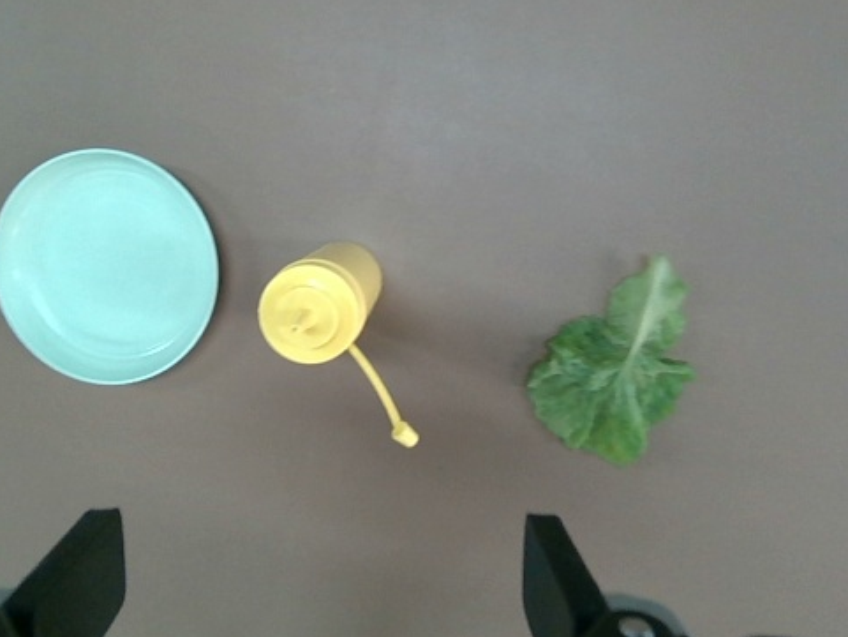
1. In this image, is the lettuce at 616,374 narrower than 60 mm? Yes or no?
No.
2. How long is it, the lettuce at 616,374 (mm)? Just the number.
154
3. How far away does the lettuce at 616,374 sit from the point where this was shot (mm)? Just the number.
544
